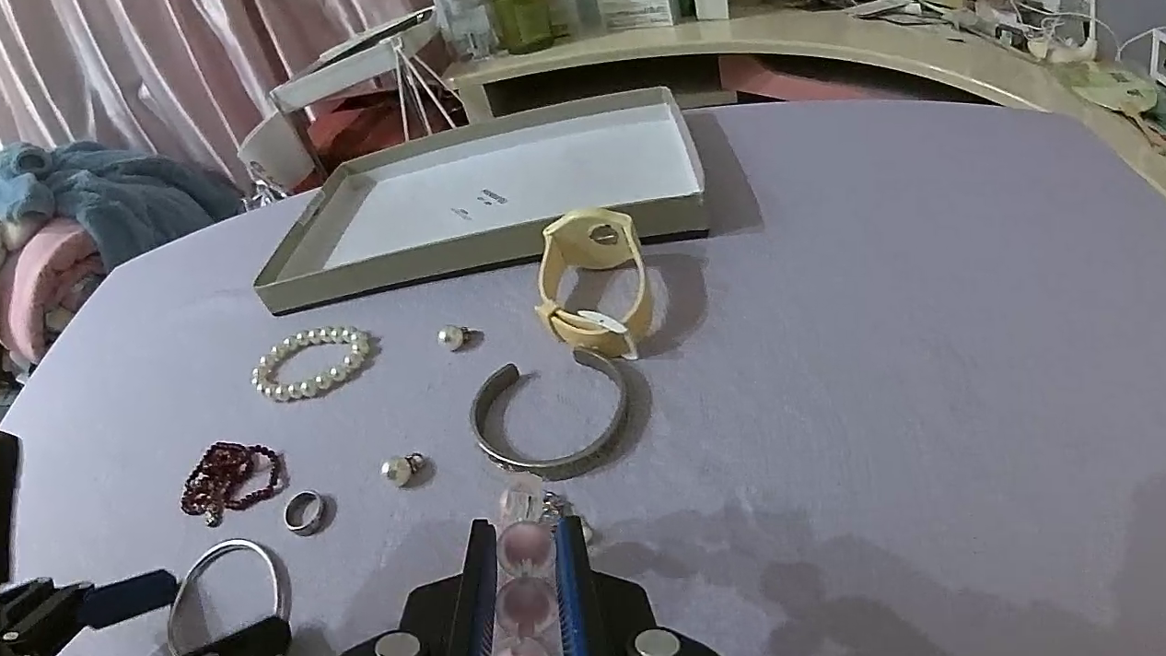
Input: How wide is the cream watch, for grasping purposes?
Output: 57 mm
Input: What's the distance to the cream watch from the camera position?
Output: 280 mm
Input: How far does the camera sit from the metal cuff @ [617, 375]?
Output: 239 mm
